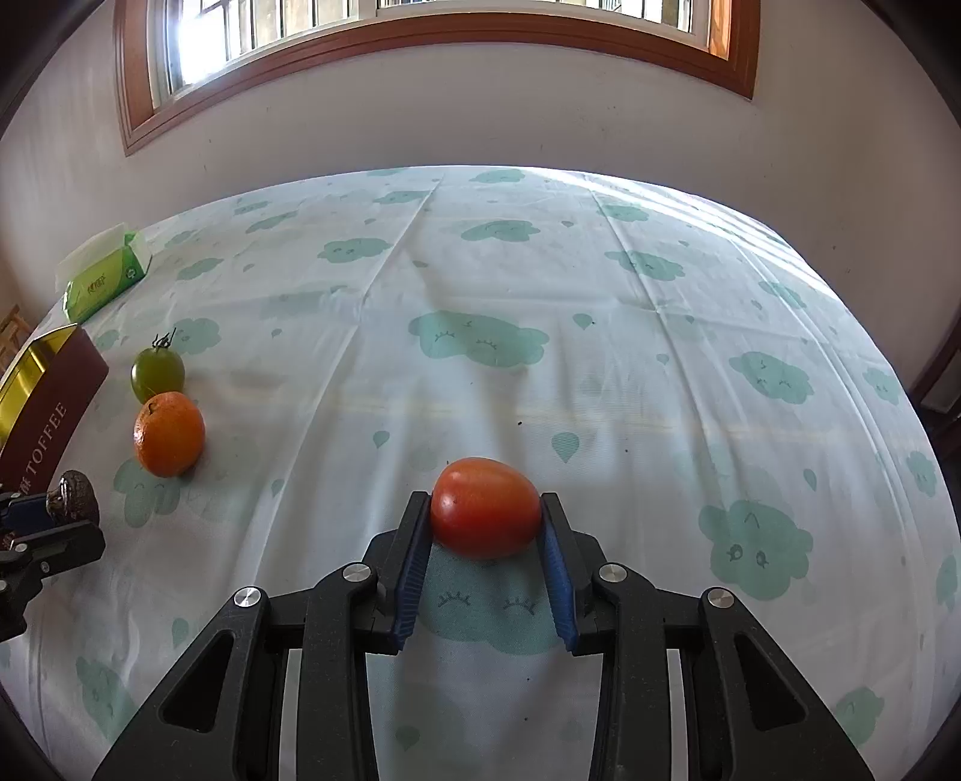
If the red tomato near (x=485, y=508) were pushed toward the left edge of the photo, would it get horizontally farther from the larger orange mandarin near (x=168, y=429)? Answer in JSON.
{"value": "no"}
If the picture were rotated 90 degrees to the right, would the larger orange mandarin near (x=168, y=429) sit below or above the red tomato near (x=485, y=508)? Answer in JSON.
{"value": "above"}
